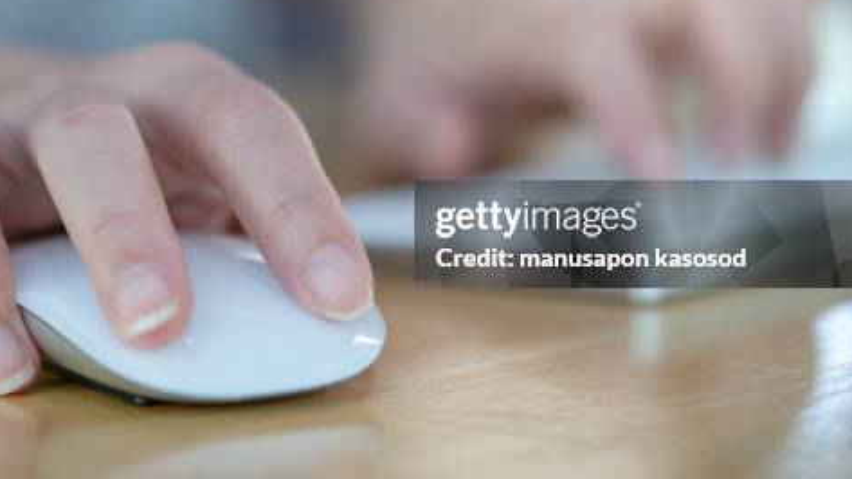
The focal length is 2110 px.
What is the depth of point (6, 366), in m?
0.401
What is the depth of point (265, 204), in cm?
40.7
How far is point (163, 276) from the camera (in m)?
0.388
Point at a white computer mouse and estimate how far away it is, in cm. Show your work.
Location: (215, 335)
Edges: (17, 299), (377, 353)
Size in pixels = sqrt((377 - 17)^2 + (353 - 299)^2) = 364 px
True size: about 6.8 cm
Depth = focal length * true size / size in pixels = 2110 * 6.8 / 364 = 39.4 cm
